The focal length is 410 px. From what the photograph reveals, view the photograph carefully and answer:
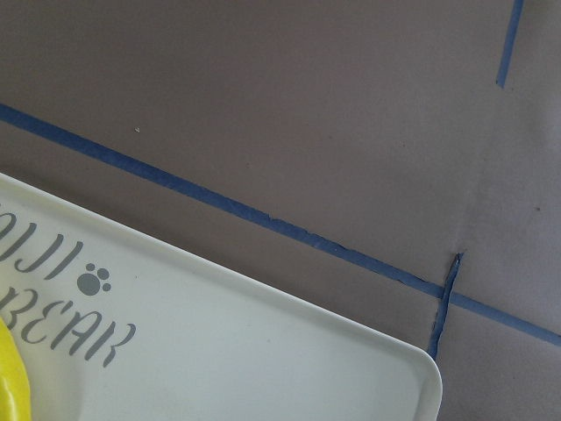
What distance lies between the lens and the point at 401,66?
34.9 centimetres

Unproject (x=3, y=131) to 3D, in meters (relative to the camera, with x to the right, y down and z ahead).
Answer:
(-0.169, -0.050, 0.248)

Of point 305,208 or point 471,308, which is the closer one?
point 305,208

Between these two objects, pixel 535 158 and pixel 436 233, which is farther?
pixel 535 158

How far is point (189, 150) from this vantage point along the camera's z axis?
284mm

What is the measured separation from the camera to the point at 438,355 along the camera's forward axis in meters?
0.33

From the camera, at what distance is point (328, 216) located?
31.3 cm

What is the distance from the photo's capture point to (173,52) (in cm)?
28.7

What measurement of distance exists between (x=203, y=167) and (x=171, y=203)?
0.03 meters

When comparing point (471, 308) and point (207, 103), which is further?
point (471, 308)

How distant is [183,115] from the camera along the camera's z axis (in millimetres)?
285

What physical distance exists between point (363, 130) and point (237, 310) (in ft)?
0.57

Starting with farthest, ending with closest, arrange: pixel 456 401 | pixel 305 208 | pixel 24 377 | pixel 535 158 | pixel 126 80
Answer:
pixel 535 158 > pixel 456 401 > pixel 305 208 > pixel 126 80 > pixel 24 377

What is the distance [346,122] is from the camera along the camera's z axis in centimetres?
32.6

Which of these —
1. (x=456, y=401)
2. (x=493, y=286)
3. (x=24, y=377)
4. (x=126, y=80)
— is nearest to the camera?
(x=24, y=377)

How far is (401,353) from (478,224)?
5.31 inches

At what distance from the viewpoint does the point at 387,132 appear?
338mm

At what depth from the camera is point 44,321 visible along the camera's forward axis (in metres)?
0.24

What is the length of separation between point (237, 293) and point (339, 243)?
88mm

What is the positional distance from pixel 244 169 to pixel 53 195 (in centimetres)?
12.4

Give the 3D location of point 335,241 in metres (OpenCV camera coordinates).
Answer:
(0.042, 0.022, 0.313)

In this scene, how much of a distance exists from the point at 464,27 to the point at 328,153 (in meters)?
0.19

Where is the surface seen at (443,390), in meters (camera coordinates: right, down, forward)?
(0.133, 0.145, 0.331)
